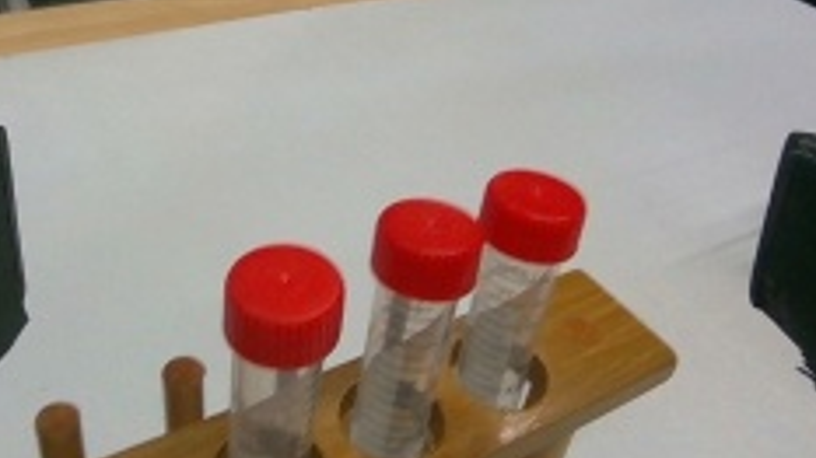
Query: Which side border of the image, left or right, has more space between it and the red cap seen at column 285, row 288?
Result: right
Query: Which thirds line could the red cap seen at column 285, row 288 reach without crossing the centre of the frame: left or right?
Result: left
